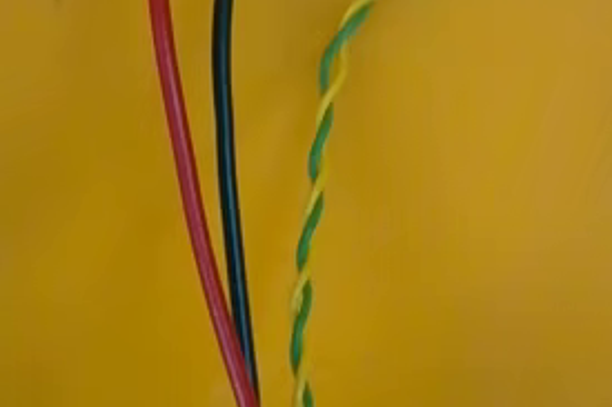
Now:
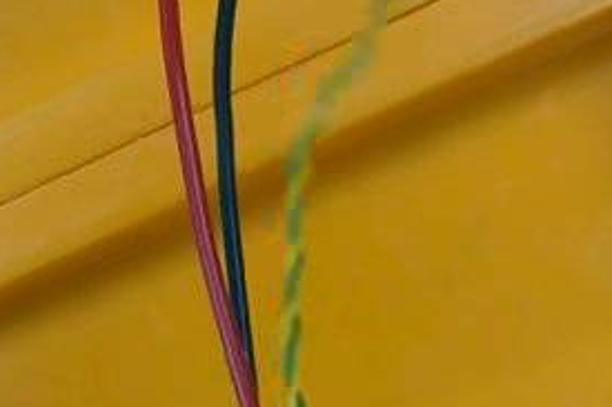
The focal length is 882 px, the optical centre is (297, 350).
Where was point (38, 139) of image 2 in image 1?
out of view
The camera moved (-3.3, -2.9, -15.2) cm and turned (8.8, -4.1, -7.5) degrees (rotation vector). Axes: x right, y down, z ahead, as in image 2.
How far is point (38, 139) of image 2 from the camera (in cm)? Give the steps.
Same point in image 1: out of view, so can't triangulate
Estimated depth ≈ 18.2 cm
